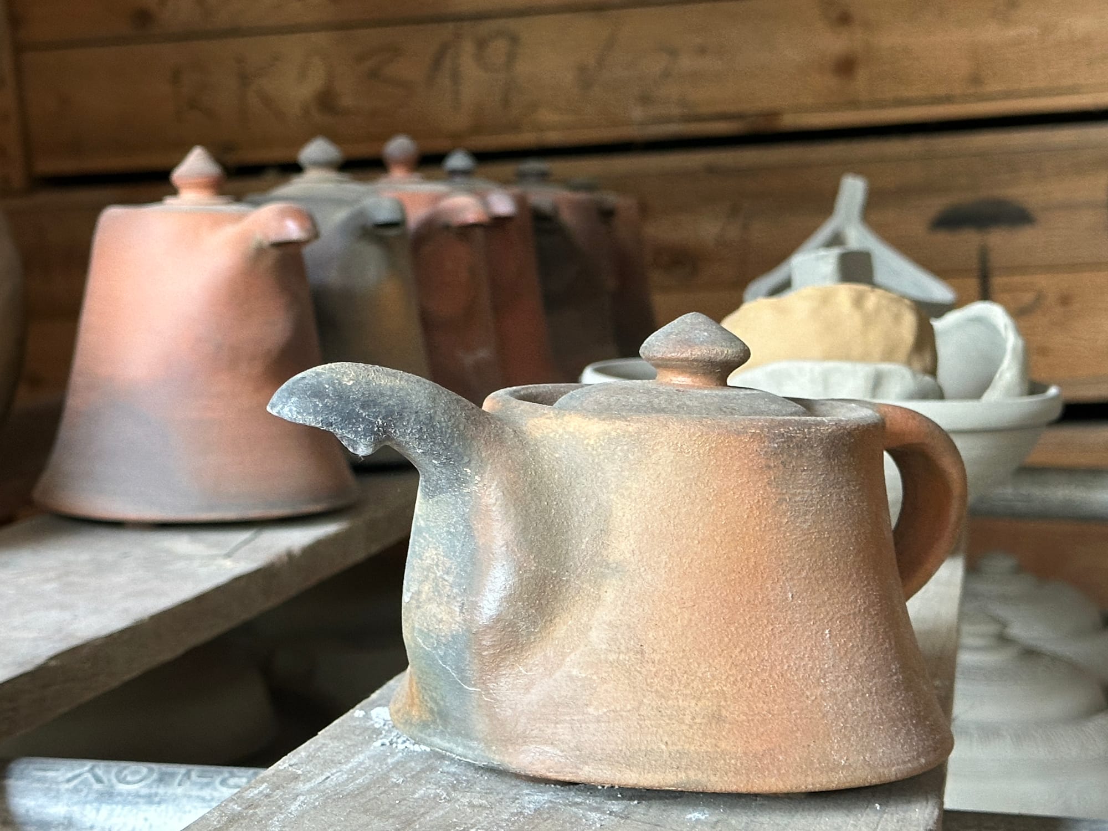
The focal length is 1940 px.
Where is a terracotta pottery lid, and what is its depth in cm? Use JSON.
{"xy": [685, 378], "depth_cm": 61.1}
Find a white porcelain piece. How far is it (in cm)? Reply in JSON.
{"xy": [866, 239], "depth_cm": 125.5}
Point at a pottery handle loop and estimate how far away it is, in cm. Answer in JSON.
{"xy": [924, 493], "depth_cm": 65.1}
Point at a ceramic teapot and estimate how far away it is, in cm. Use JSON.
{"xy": [662, 574], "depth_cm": 57.8}
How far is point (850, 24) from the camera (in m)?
1.497
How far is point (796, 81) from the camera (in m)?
1.521
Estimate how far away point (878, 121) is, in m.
1.519
